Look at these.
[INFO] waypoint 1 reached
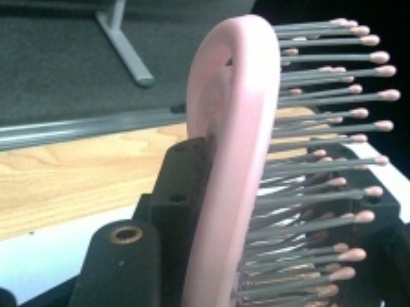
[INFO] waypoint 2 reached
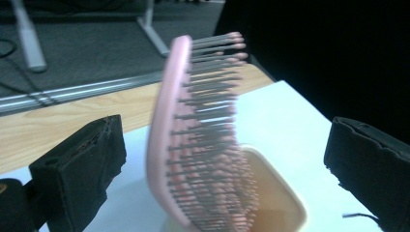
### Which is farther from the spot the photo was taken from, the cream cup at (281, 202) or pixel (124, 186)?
pixel (124, 186)

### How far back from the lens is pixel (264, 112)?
approx. 40.1 cm

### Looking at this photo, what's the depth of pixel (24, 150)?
approx. 25.2 cm

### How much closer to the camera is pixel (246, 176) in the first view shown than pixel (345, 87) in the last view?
73.3 cm

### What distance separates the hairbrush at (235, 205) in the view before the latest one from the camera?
approx. 6.4 cm

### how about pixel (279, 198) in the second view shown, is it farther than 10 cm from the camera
yes

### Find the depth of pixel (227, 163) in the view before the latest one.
approx. 6.4 cm

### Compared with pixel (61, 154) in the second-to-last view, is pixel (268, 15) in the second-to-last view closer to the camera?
no

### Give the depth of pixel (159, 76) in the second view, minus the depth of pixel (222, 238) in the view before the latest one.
125.0 cm

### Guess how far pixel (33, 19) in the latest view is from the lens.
approx. 133.4 cm

